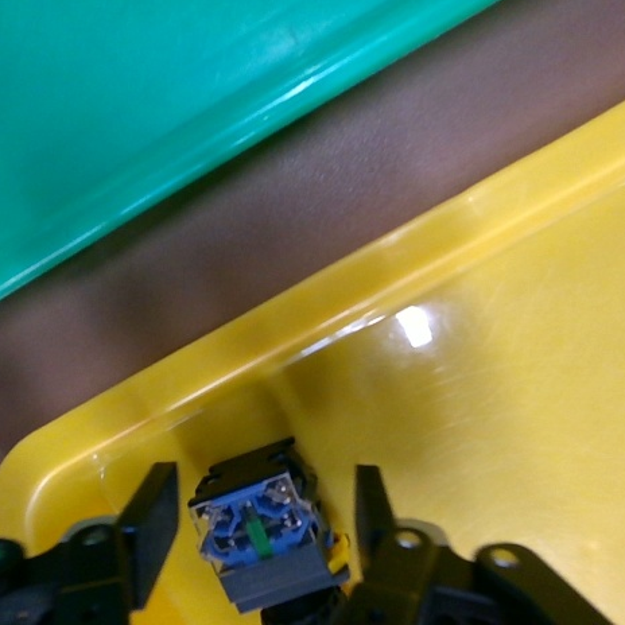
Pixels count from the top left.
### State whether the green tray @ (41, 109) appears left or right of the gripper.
Left

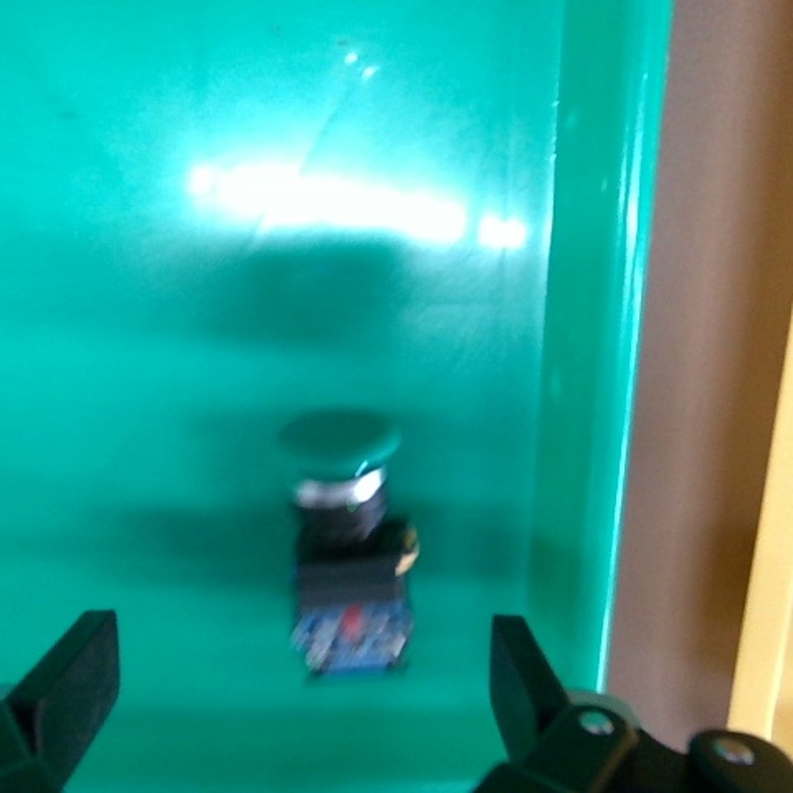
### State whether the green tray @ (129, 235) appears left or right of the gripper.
Left

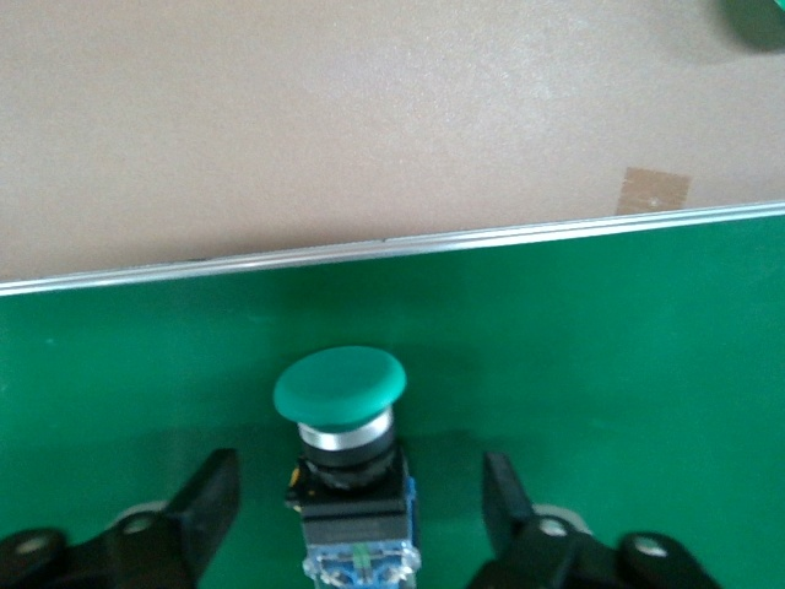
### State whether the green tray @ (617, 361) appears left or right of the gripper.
Right

